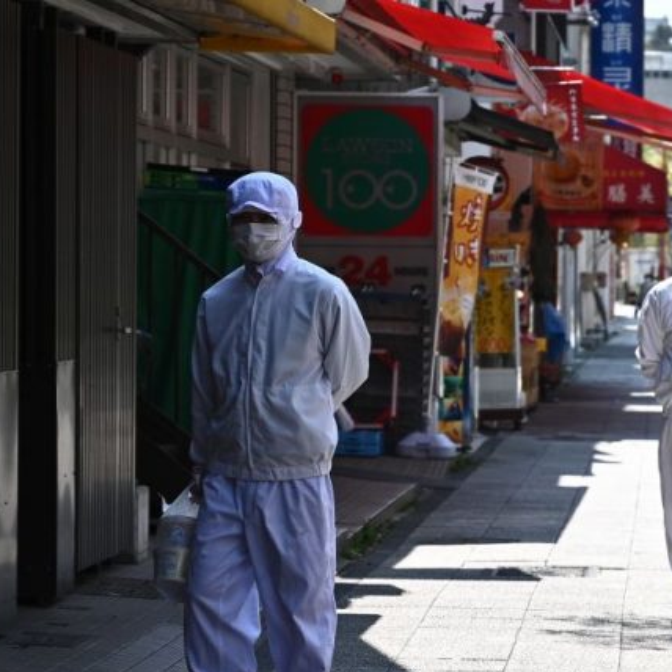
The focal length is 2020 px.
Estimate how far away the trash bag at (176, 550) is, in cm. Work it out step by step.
Opposite edges: (188, 485), (168, 598)
Physical size ~ 38.1 cm
Size in the image = sqrt((188 - 168)**2 + (598 - 485)**2) = 115 px
Distance from the camera = focal length * physical size / size in the image = 2020 * 38.1 / 115 = 669.2 cm
